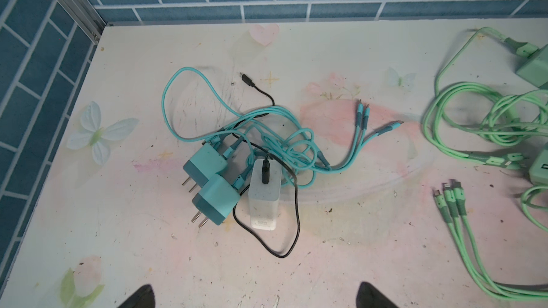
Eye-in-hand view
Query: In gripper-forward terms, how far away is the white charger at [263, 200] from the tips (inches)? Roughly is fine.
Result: Approximately 4 in.
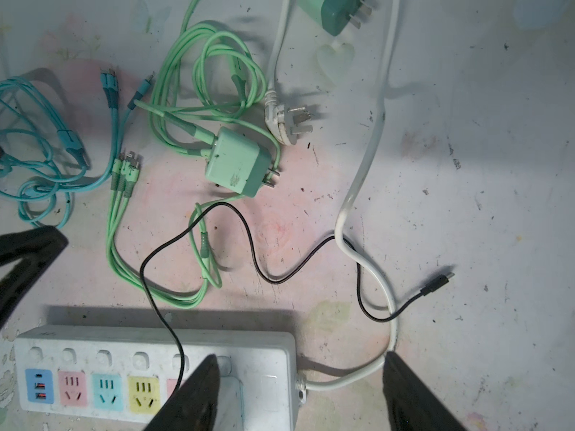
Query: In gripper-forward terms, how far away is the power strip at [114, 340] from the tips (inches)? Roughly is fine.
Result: Approximately 4 in.
